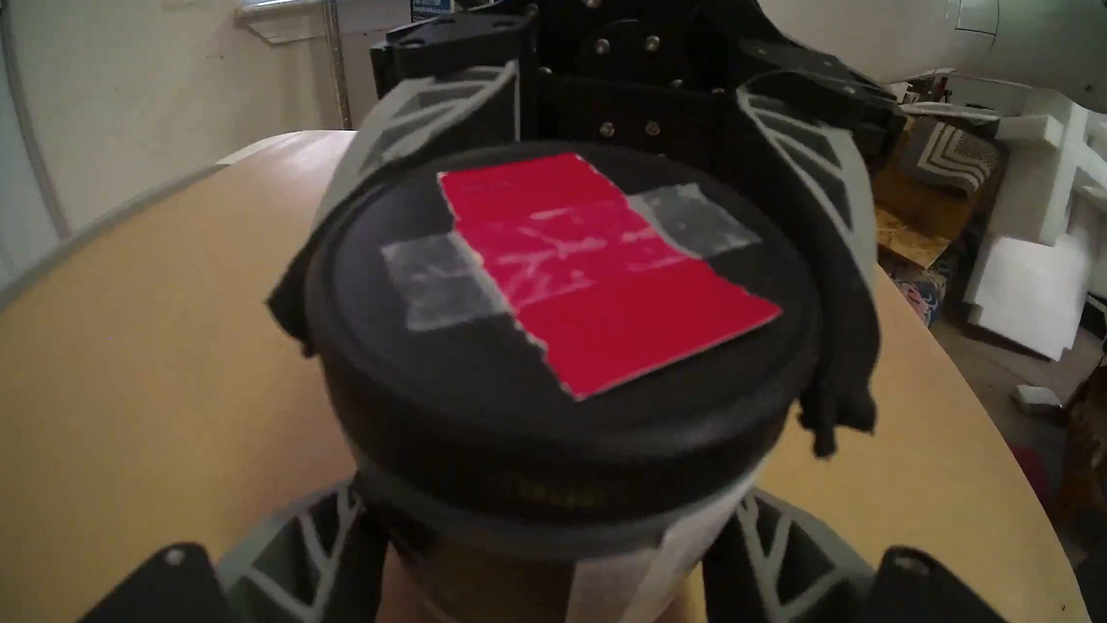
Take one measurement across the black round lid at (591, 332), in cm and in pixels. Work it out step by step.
True size ~ 6.2 cm
Edges: (309, 332), (819, 332)
Size in pixels = 819 - 309 = 510 px
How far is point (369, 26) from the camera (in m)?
0.81
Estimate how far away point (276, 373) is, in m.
0.17
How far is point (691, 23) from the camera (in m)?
0.12
